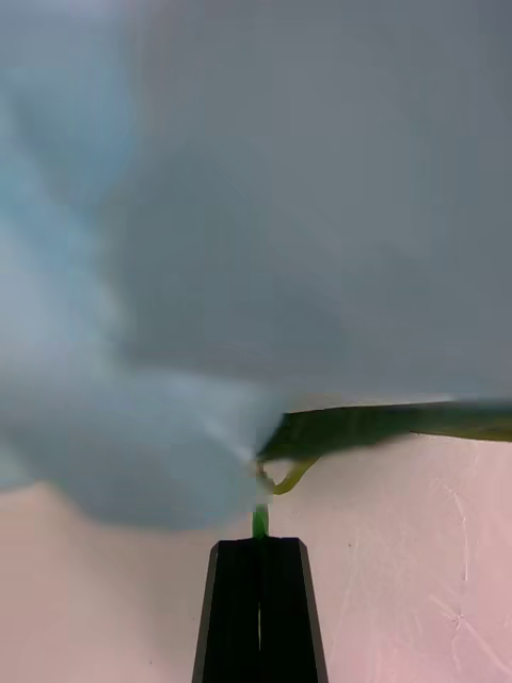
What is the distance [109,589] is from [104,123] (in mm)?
154

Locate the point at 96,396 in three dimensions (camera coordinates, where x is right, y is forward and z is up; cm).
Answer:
(-5.0, 13.6, -1.7)

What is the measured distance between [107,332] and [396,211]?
0.321ft

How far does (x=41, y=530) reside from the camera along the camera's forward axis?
13.6cm

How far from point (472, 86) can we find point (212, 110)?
0.079 meters

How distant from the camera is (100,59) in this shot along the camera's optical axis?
14.5 cm

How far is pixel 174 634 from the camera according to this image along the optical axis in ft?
0.414

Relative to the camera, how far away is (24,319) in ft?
0.467

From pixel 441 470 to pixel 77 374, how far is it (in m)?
0.116

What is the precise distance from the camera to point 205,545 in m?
0.127

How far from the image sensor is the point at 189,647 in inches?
4.93

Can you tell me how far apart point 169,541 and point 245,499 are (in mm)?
28

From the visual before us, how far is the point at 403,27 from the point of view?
5.03 inches

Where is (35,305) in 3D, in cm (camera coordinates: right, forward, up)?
(-7.3, 14.2, 1.3)

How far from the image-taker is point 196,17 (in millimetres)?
140

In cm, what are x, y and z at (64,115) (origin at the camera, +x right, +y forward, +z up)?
(-6.5, 14.6, 8.0)

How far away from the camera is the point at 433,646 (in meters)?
0.114

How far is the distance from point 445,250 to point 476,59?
5.9cm
